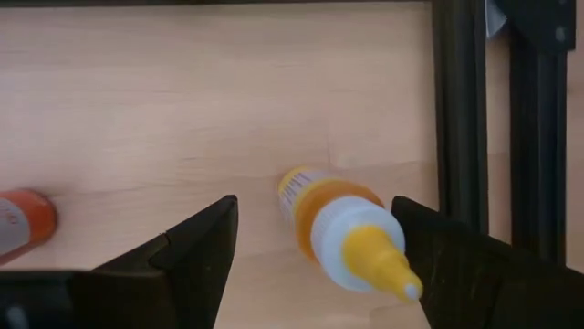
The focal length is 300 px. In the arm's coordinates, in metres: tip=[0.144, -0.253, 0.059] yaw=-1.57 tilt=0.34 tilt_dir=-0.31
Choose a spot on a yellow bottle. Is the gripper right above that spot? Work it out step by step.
Yellow bottle: at (342, 229)
Where the gripper would land: (320, 215)
Offset right in the picture ≈ 0.002 m
Offset up in the picture ≈ 0.001 m
Picture right, in the arm's axes = (cos(yaw), sin(yaw)) = (cos(-1.57), sin(-1.57)) = (0.001, -1.000)
Picture up, in the arm's axes = (-sin(yaw), cos(yaw)) = (1.000, 0.001)
Move = offset right * picture right + offset up * picture up = 0.002 * (0.001, -1.000) + 0.001 * (1.000, 0.001) = (0.001, -0.002) m
Goal = tip + move = (0.144, -0.253) + (0.001, -0.002) = (0.145, -0.255) m
Length of the move = sqrt(0.001^2 + (-0.002)^2) = 0.002 m
Lined up (within 0.02 m)? 0.002 < 0.02, so yes
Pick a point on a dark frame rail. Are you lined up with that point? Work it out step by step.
Dark frame rail: at (456, 120)
Where the gripper would land: (320, 215)
Offset right in the picture ≈ 0.098 m
Offset up in the picture ≈ 0.044 m
Picture right, in the arm's axes = (cos(yaw), sin(yaw)) = (cos(-1.57), sin(-1.57)) = (0.001, -1.000)
Picture up, in the arm's axes = (-sin(yaw), cos(yaw)) = (1.000, 0.001)
Move = offset right * picture right + offset up * picture up = 0.098 * (0.001, -1.000) + 0.044 * (1.000, 0.001) = (0.044, -0.098) m
Goal = tip + move = (0.144, -0.253) + (0.044, -0.098) = (0.188, -0.351) m
Length of the move = sqrt(0.044^2 + (-0.098)^2) = 0.107 m
Lined up (within 0.02 m)? 0.107 >= 0.02, so no
